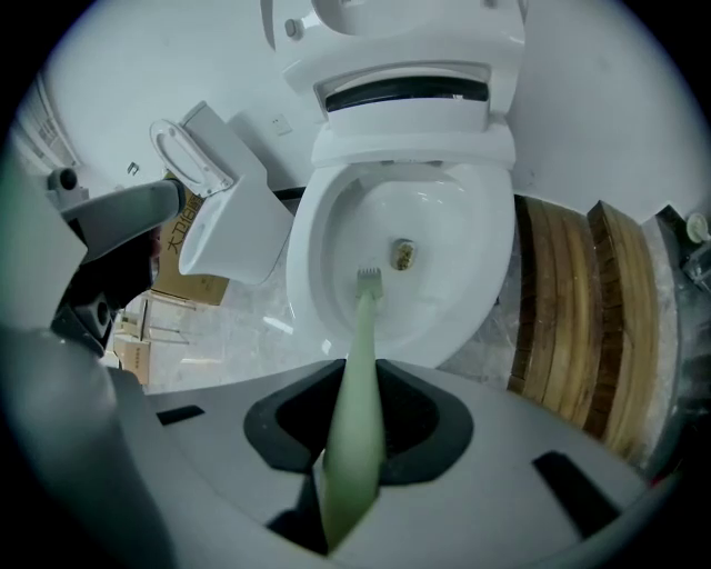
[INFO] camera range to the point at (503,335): 455 millimetres.
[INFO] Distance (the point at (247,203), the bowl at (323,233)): 568 millimetres.
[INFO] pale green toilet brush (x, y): (361,345)
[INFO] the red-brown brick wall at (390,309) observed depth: No red-brown brick wall in this image.
